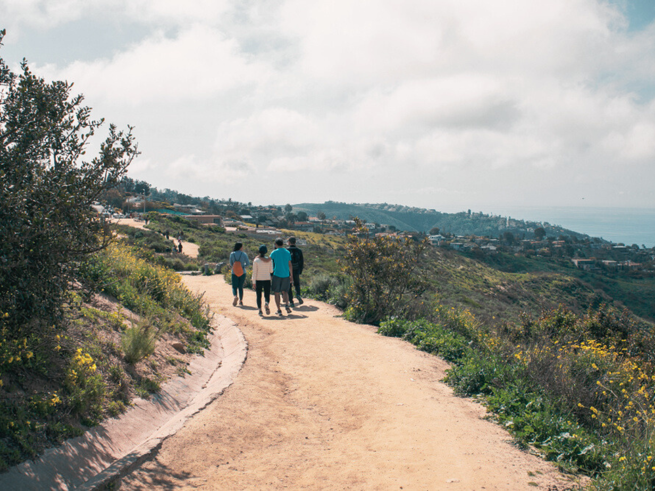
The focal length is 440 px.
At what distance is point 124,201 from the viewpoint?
4585 mm

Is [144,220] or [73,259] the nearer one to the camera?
[73,259]

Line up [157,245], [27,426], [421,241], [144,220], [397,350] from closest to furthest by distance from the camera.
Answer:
1. [27,426]
2. [397,350]
3. [421,241]
4. [157,245]
5. [144,220]

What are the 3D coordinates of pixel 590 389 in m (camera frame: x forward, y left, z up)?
(5.19, -3.05, -1.67)

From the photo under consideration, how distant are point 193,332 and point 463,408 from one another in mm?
4503

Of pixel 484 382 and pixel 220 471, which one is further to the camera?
pixel 484 382

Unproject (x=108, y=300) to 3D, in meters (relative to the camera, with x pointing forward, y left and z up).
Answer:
(6.80, 3.39, -0.85)

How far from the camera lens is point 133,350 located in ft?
17.0

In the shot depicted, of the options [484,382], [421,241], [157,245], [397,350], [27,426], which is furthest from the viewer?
[157,245]

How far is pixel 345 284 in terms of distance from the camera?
12775 millimetres

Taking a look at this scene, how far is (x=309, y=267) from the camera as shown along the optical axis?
2930 centimetres

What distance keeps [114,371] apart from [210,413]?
113 cm

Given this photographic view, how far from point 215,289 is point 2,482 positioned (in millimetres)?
11674

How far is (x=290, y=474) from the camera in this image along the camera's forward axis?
3808 millimetres

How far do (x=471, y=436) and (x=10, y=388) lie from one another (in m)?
4.14

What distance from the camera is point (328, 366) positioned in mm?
6790

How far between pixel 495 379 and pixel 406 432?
1.69 m

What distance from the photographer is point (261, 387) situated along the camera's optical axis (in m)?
5.94

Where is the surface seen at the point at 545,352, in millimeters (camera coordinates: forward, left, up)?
(5672, -2768, -1357)

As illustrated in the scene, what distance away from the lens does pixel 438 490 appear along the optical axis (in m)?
3.35

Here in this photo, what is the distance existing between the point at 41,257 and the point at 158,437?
197cm

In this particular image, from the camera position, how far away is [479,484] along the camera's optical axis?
342cm

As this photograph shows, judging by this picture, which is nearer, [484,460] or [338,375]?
[484,460]
